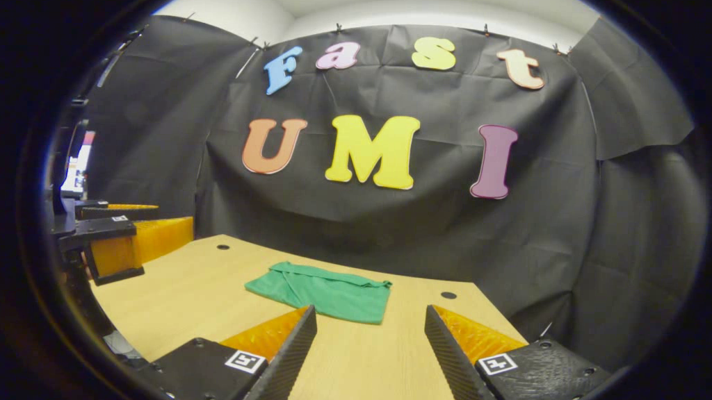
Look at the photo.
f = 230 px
Could you estimate how far the shirt at [323, 291] is from the camera?
A. 57.3 centimeters
B. 115.5 centimeters
C. 28.4 centimeters
A.
Say the depth of pixel [270, 151].
A. 34.9 centimeters
B. 57.1 centimeters
C. 93.2 centimeters
D. 21.4 centimeters
C.
How far is pixel [332, 361] from where the picture was taken?
A. 30.4 centimeters
B. 14.7 centimeters
A.
Which is closer to where the photo was taken from, pixel [225, 146] or pixel [416, 162]?
A. pixel [416, 162]
B. pixel [225, 146]
A.
For this photo, is pixel [276, 77] or pixel [550, 176] closer to the camera?
A. pixel [550, 176]
B. pixel [276, 77]
A.
Could you estimate how far pixel [216, 167] is from the camera?
A. 533.8 centimeters
B. 98.1 centimeters
C. 303.5 centimeters
D. 172.6 centimeters
B.
